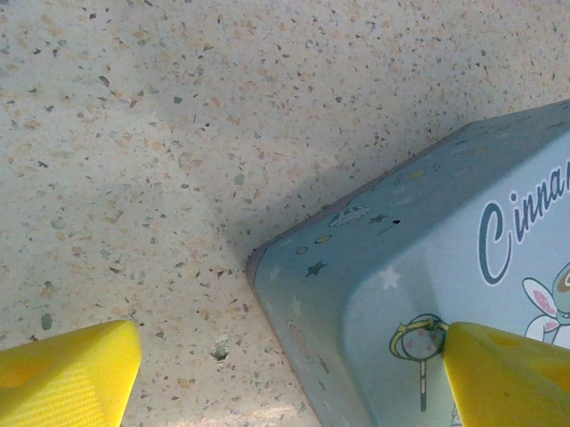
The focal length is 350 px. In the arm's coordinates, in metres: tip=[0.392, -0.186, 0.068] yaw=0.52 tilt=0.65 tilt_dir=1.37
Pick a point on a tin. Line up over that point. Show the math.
Tin: at (419, 258)
Spot straight below the gripper: (229, 295)
Error right in the picture ~ 0.028 m
Error up in the picture ~ 0.023 m
Picture right, in the arm's axes = (cos(yaw), sin(yaw)) = (cos(0.52), sin(0.52)) = (0.868, 0.497)
Picture up, in the arm's axes = (-sin(yaw), cos(yaw)) = (-0.497, 0.868)
Move = error right * picture right + error up * picture up = 0.028 * (0.868, 0.497) + 0.023 * (-0.497, 0.868) = (0.013, 0.034) m
Target = tip + move = (0.392, -0.186) + (0.013, 0.034) = (0.405, -0.152) m
Length of the move = sqrt(0.013**2 + 0.034**2) = 0.036 m
Lined up before moving (within 0.02 m)? 0.036 >= 0.02, so no
